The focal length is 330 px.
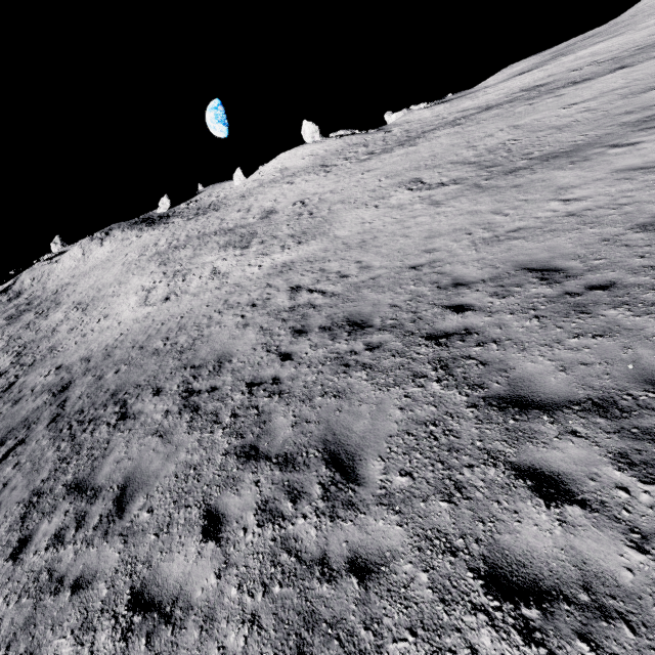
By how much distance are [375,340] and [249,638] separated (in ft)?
16.7

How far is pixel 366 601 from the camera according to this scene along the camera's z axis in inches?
119

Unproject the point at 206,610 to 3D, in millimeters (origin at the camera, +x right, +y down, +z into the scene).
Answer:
(-1311, 3058, 3539)

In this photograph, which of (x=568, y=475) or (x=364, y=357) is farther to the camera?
(x=364, y=357)

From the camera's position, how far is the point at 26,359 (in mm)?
20109

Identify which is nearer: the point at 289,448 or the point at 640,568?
the point at 640,568

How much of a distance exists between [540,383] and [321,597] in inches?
144

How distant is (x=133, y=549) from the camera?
468 cm

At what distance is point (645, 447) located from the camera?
323cm

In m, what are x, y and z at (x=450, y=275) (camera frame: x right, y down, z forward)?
(3.14, -1.32, 8.34)

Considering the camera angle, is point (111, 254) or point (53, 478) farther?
point (111, 254)

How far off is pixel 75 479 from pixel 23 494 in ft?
4.80

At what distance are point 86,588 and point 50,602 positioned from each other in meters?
0.56

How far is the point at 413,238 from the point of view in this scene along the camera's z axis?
1185 centimetres

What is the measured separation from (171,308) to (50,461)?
35.2ft

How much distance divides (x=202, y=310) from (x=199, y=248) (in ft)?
50.1

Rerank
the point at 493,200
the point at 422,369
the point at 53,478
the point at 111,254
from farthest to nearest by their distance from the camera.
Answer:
the point at 111,254 > the point at 493,200 > the point at 53,478 > the point at 422,369

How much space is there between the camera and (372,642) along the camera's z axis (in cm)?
277

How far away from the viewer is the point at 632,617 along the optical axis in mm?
2322

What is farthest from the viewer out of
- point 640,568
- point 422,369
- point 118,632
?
point 422,369

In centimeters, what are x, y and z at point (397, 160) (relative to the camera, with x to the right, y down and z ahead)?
(516, -1231, 2409)

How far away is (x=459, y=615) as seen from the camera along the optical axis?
106 inches

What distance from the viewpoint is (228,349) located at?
10.0 m
